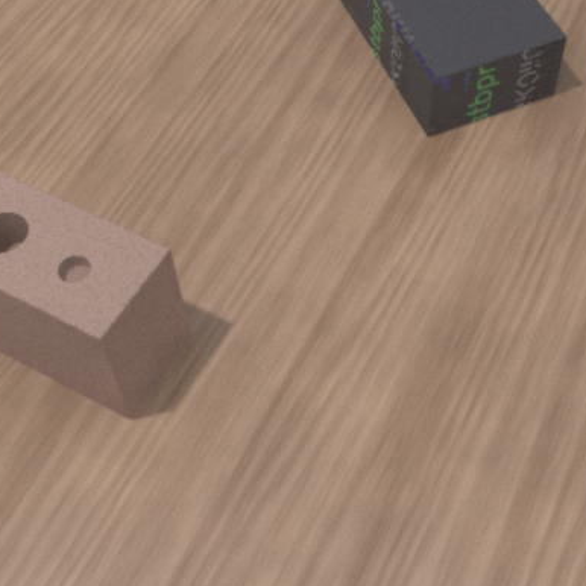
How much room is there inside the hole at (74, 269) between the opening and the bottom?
7 mm
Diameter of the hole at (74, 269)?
13 mm
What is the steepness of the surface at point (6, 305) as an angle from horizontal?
90°
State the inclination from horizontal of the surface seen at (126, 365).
90°
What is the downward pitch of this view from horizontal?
56°
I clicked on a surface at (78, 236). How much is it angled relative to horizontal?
0°
